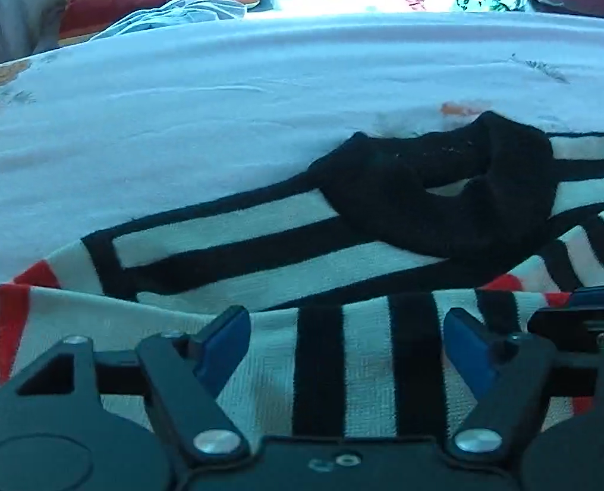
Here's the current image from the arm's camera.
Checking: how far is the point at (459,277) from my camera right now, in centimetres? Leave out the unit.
20.4

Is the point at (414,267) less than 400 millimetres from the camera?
Yes

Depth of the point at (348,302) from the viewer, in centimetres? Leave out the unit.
19.6

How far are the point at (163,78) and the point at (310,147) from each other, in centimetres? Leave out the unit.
15.0

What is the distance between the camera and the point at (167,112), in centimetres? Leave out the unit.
29.7

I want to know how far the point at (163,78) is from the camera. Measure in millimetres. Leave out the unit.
329

